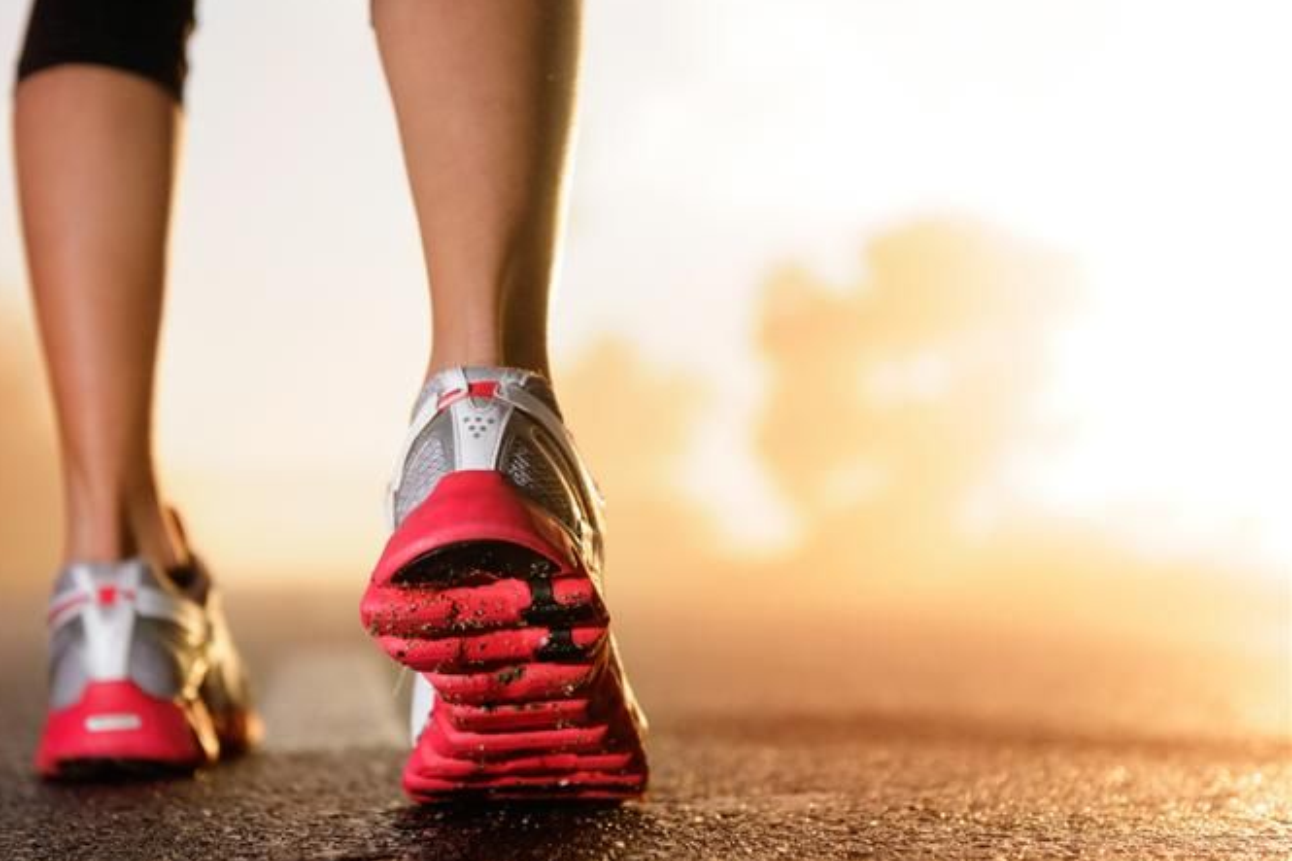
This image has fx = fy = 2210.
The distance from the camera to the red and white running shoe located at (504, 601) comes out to 32.3 inches.
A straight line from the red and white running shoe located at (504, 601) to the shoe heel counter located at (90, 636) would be 12.9 inches long.
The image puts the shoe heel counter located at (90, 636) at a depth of 42.4 inches.
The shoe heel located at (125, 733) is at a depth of 41.6 inches.
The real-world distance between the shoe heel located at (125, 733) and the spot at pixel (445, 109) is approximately 13.7 inches.
